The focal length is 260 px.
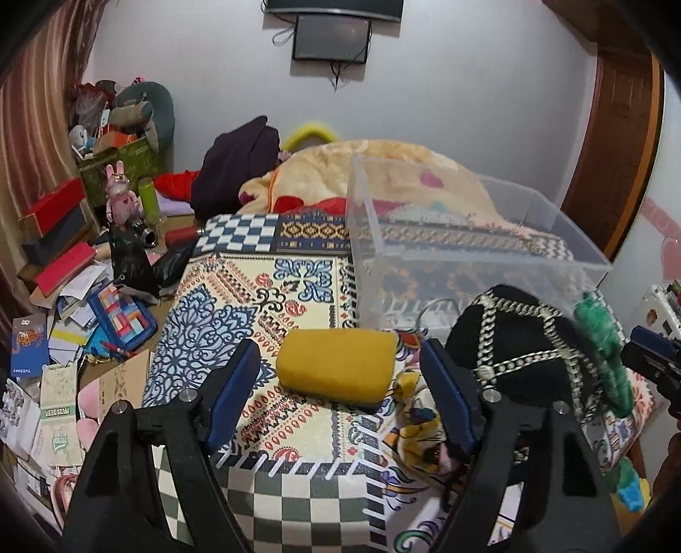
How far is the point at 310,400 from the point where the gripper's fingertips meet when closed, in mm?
46

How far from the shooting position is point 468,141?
56.45 inches

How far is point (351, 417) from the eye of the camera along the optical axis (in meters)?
0.136

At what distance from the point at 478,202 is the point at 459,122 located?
4.946ft

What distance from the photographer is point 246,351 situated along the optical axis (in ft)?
0.310

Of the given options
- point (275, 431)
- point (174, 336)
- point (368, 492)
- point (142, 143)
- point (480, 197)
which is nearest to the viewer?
point (368, 492)

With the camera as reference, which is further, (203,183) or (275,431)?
(203,183)

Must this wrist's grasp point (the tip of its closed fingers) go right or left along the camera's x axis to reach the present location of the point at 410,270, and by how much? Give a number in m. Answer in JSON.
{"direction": "right", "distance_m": 0.038}

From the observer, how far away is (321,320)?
189mm

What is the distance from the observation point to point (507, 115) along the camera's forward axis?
127.7cm

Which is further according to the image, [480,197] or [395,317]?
[480,197]

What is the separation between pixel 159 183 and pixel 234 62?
872 millimetres

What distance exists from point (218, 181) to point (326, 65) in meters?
1.024

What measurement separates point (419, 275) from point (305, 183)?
59.8 centimetres

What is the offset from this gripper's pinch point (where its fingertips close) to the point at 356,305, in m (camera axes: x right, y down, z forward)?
(0.011, -0.013, 0.053)

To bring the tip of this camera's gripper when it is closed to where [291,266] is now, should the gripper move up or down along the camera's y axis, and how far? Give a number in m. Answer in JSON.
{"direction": "up", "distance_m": 0.042}

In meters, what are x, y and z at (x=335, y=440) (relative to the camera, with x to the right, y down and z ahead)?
(-0.003, 0.093, 0.125)

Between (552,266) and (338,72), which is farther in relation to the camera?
(338,72)

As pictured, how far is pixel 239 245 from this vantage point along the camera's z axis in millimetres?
247

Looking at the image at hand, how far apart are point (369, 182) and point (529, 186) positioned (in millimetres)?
2146

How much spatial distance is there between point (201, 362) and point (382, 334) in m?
0.121

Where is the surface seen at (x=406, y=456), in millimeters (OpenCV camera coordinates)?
(34, 96, 111)

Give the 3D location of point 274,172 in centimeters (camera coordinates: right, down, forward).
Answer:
(-20.2, -30.9, 72.8)

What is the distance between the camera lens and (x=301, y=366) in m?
0.131

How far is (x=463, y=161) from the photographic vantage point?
153.3 centimetres

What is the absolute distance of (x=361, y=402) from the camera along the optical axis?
0.131 meters

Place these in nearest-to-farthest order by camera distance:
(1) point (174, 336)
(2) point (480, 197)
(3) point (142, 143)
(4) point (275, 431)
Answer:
1. (4) point (275, 431)
2. (1) point (174, 336)
3. (2) point (480, 197)
4. (3) point (142, 143)
